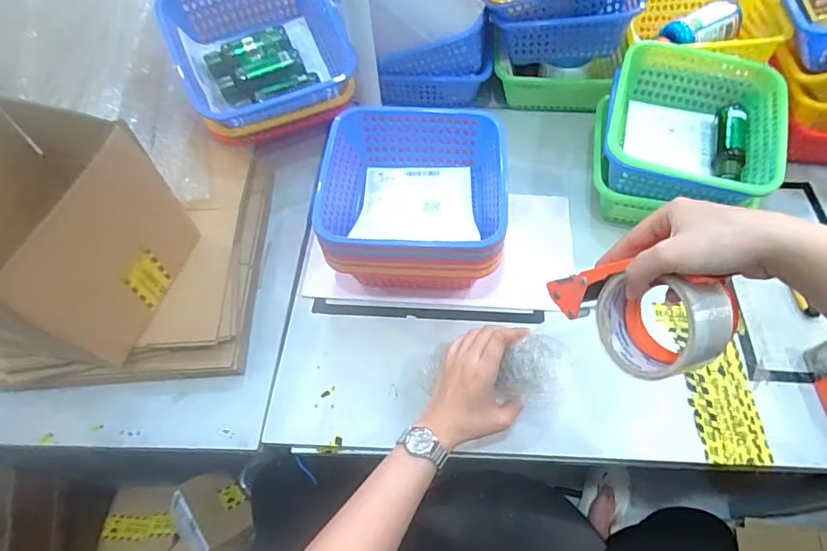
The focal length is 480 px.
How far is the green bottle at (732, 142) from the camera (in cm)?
67.6
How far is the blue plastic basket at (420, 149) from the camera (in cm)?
61.6
